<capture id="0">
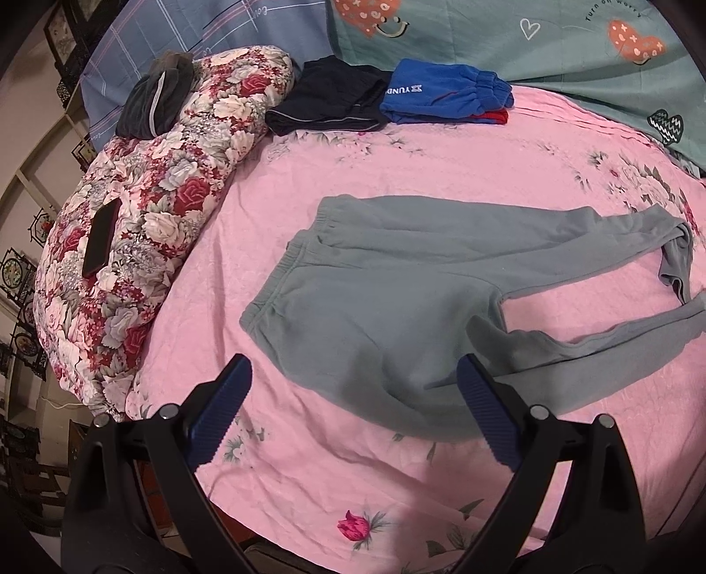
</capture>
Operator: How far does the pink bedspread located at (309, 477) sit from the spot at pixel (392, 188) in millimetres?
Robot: about 335 mm
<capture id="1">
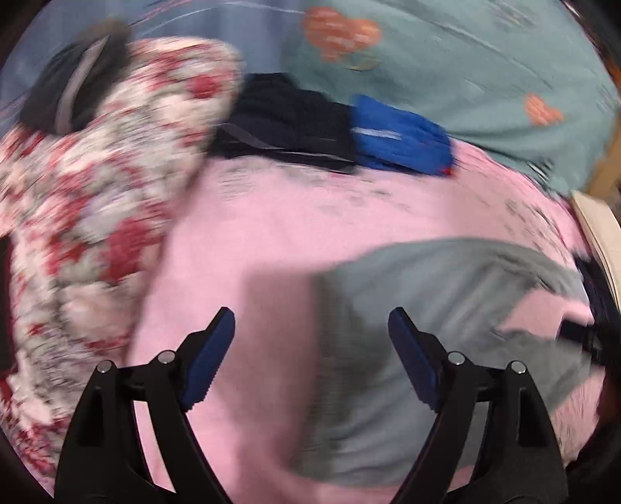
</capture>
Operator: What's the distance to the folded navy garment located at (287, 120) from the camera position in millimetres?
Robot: about 359 mm
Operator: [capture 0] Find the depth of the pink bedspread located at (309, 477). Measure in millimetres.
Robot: about 184 mm
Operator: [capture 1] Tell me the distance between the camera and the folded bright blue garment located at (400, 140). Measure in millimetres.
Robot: about 369 mm
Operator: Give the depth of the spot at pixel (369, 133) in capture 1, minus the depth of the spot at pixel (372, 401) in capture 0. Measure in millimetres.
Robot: 160 mm
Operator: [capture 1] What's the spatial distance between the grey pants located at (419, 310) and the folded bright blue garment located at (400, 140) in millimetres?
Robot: about 294 mm
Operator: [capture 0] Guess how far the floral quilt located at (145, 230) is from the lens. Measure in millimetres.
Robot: about 309 mm
